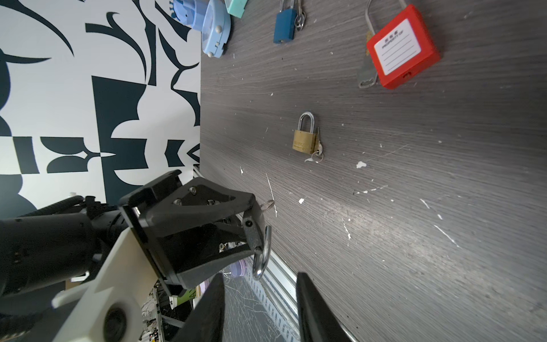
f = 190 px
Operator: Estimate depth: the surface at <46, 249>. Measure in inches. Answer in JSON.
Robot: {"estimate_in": 5.9}
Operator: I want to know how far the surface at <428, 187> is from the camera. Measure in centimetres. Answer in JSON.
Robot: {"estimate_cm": 16.5}
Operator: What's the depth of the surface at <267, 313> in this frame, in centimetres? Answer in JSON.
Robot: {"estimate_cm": 38.3}
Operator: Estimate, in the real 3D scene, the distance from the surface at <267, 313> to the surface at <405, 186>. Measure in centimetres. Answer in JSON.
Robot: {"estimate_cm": 34.5}
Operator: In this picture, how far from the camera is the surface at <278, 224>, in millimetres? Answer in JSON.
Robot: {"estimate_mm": 344}
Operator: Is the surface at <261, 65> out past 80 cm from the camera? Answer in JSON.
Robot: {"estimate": false}
